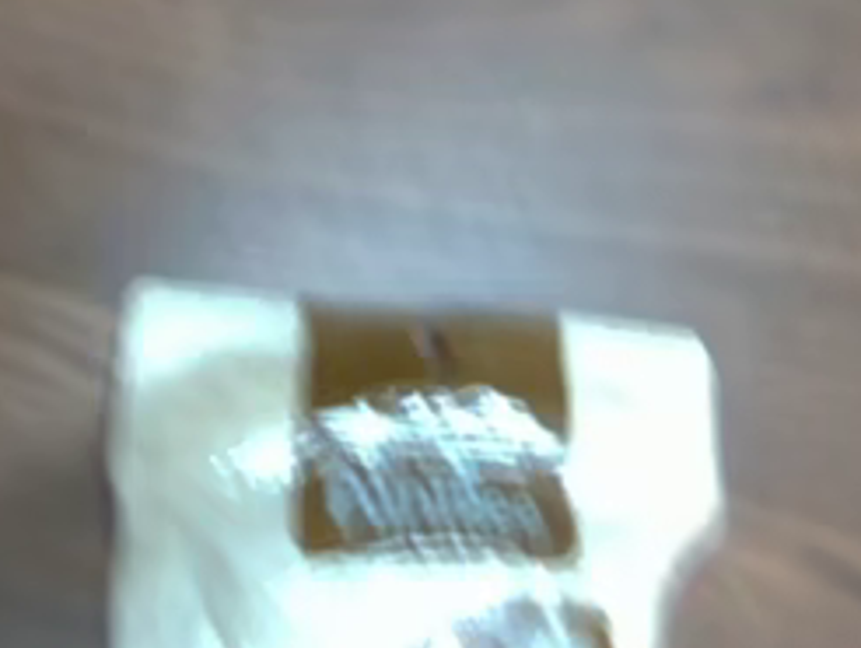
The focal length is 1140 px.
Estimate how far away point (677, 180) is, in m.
0.317
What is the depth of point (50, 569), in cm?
28.4
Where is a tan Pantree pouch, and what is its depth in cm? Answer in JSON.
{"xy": [418, 481], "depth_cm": 29.1}
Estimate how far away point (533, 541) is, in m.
0.289
